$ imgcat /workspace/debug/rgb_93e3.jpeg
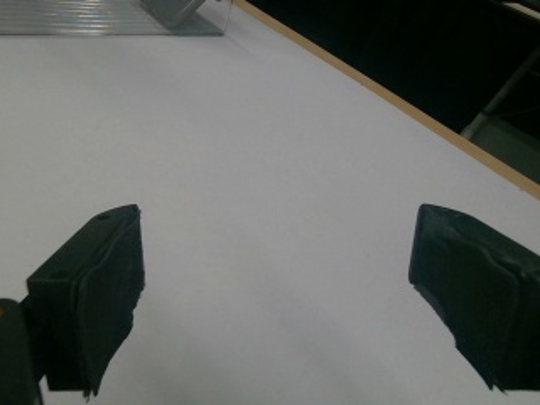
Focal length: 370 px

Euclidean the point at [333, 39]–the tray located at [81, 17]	1355 millimetres.
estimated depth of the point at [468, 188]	340 millimetres.
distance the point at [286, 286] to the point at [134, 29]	298 millimetres.
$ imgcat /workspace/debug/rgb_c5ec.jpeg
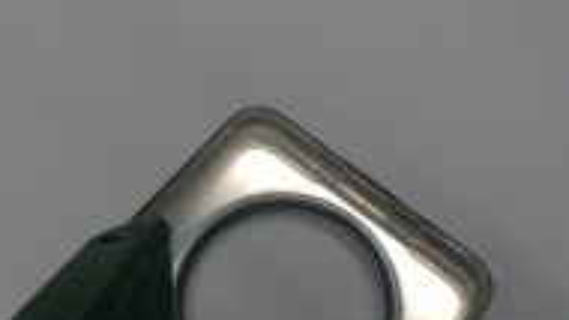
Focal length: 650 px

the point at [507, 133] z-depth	191 millimetres.
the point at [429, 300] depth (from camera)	164 millimetres.
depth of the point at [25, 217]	169 millimetres.
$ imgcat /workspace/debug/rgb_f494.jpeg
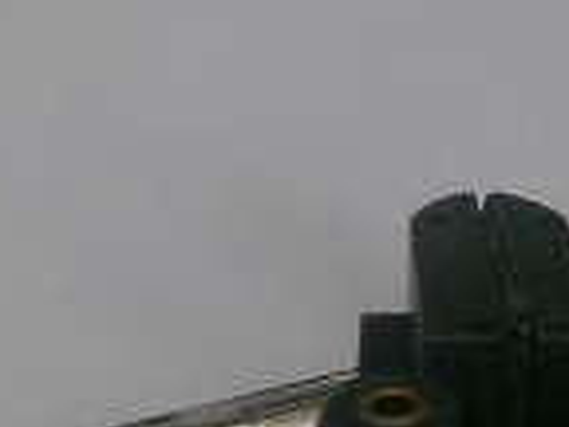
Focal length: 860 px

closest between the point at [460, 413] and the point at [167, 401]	The point at [460, 413].
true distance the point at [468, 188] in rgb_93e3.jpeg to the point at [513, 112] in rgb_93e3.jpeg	1541 millimetres.
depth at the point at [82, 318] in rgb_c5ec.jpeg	71 millimetres.
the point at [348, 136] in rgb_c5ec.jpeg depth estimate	187 millimetres.
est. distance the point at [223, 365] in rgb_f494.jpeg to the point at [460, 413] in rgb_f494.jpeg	109 millimetres.
